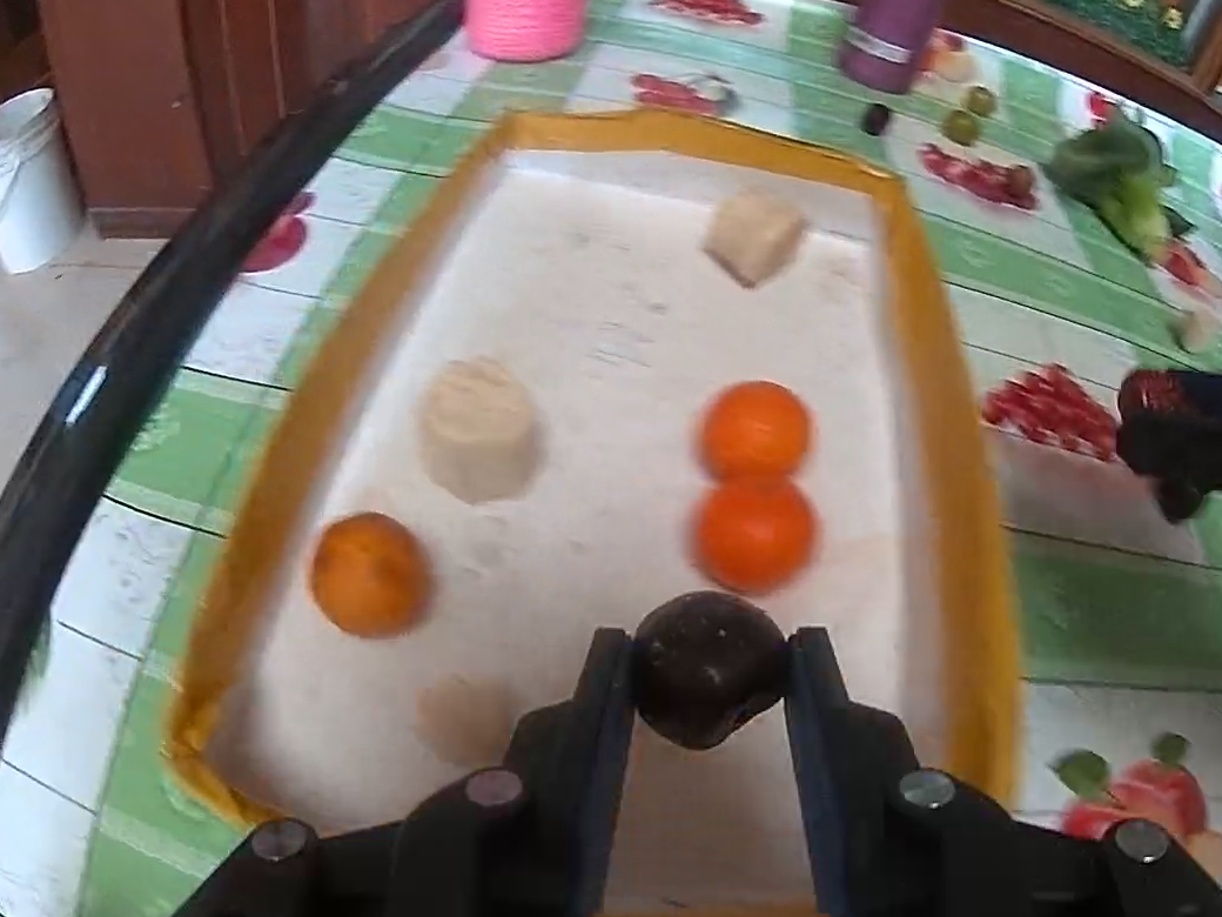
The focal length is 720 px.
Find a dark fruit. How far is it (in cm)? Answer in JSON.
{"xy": [706, 653], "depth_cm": 11.1}
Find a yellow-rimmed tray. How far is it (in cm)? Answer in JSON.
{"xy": [556, 260], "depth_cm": 27.9}
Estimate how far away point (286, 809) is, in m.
0.142
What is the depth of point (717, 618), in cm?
11.5
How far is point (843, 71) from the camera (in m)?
0.483
